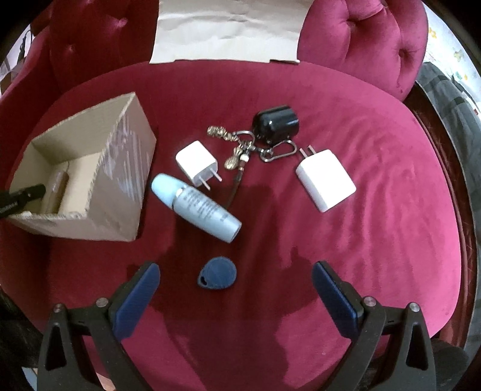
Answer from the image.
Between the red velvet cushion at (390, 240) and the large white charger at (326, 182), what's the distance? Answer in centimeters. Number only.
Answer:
12.4
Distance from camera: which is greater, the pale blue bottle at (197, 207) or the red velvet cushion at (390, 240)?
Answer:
red velvet cushion
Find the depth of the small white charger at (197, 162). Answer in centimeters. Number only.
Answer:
15.8
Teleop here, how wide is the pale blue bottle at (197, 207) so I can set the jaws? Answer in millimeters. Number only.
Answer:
26
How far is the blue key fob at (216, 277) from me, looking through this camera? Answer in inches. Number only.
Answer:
5.7
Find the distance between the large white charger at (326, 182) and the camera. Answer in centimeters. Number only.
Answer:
15.7
